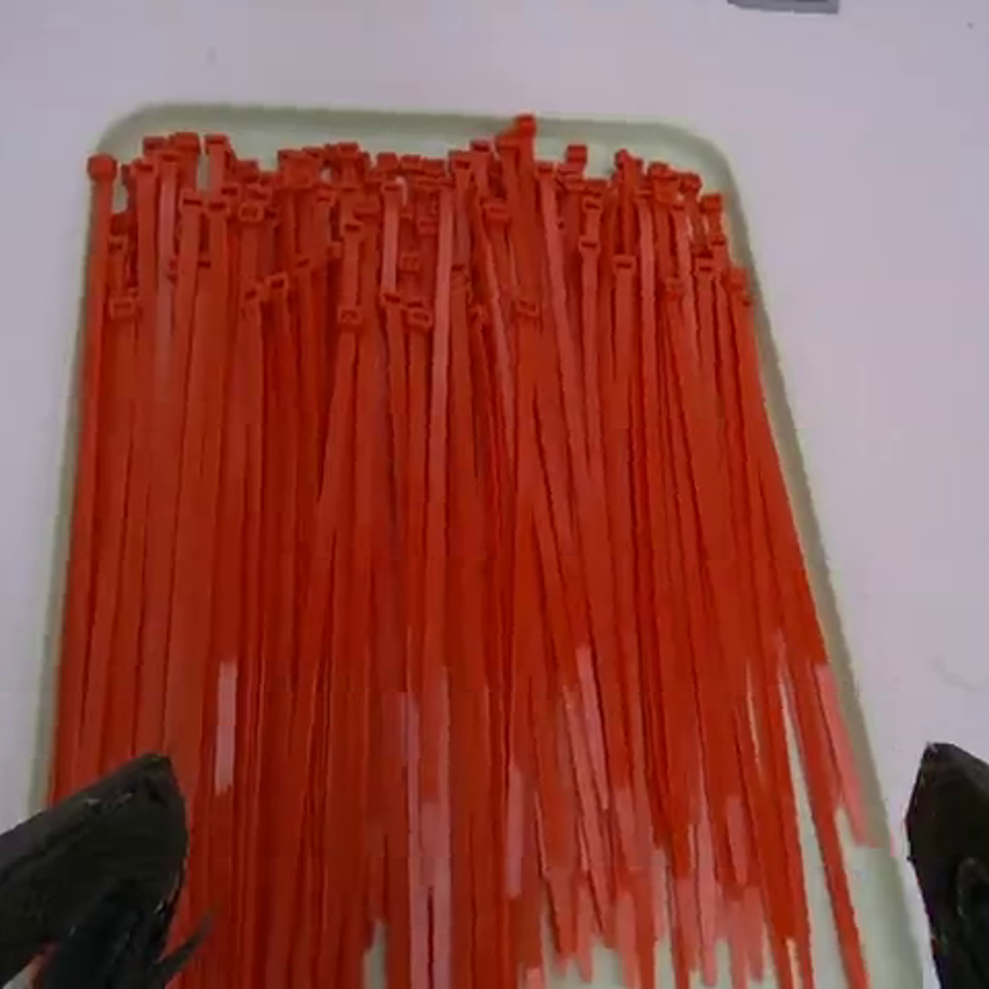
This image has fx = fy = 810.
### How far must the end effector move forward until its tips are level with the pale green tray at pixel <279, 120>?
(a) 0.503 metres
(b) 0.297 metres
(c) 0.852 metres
(b)

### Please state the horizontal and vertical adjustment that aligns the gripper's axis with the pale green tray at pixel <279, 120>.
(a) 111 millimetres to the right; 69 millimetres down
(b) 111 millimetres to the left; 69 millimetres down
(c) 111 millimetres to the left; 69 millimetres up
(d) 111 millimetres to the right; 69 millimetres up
(c)

